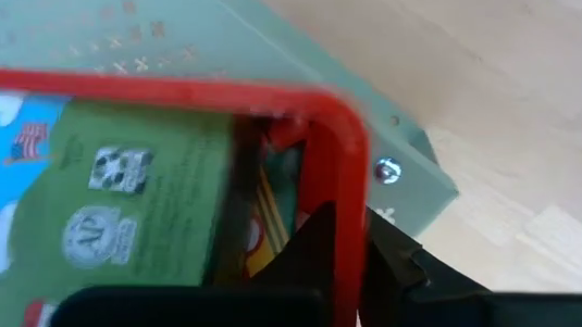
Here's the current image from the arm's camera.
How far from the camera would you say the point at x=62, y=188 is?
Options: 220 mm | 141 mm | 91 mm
91 mm
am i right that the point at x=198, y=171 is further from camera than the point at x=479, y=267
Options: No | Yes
No
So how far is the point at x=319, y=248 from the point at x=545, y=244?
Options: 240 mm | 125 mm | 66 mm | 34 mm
240 mm
